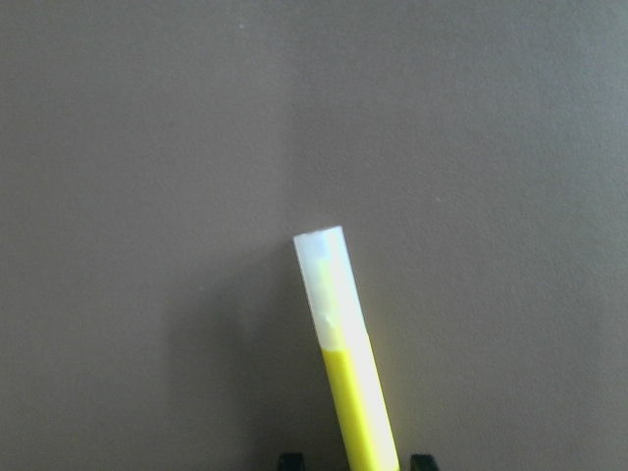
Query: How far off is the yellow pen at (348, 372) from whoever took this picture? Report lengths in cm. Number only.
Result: 13.3
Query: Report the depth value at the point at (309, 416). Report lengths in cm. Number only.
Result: 15.0
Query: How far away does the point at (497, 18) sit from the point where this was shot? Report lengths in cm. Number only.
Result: 14.3
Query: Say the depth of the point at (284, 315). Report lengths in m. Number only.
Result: 0.148
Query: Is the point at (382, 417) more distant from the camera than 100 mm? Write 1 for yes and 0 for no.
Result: 1
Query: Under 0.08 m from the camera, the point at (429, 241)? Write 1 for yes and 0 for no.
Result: 0
